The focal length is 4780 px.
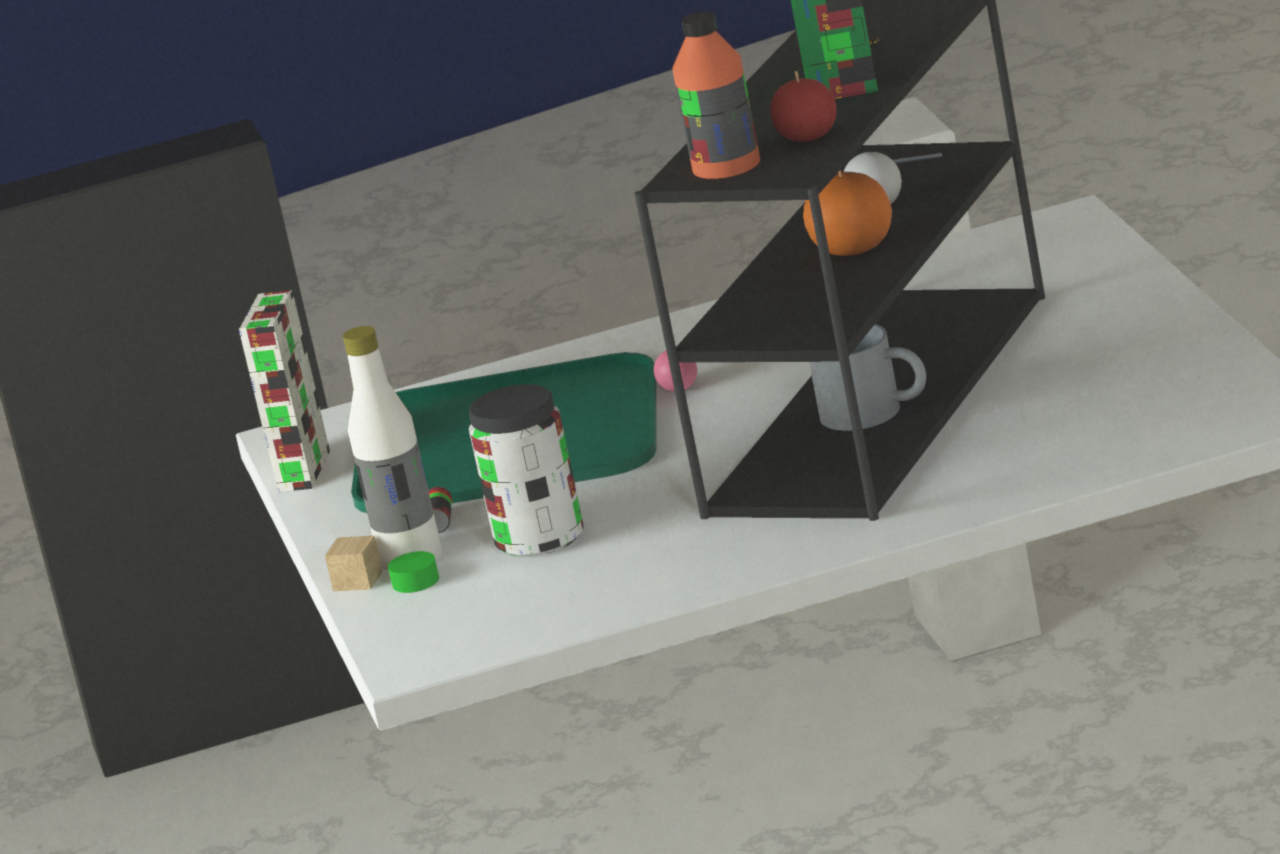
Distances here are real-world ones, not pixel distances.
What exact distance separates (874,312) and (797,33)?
0.269m

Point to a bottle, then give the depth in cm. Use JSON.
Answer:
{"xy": [714, 101], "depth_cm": 425.2}

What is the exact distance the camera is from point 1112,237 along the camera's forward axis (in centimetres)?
484.8

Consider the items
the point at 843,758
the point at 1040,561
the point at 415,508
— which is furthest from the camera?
the point at 1040,561

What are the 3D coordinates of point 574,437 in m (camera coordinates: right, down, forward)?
(-0.064, 0.010, 4.635)

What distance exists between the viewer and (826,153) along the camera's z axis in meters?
4.288

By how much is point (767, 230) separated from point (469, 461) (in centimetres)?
292.8

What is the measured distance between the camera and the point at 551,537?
439.8 cm

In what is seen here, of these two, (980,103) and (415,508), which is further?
(980,103)

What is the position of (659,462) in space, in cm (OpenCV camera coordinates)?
(1.9, 3.4, 455.1)

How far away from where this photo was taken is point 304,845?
19.431ft

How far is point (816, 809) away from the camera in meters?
5.758

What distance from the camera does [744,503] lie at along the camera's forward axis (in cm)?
440.2

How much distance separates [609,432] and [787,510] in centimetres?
30.9

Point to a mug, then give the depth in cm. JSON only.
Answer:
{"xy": [867, 383], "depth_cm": 448.9}

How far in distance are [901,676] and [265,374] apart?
163.1cm

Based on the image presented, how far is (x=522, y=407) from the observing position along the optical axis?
436.9cm

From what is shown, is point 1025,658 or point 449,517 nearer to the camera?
point 449,517

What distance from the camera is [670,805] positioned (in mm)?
5837
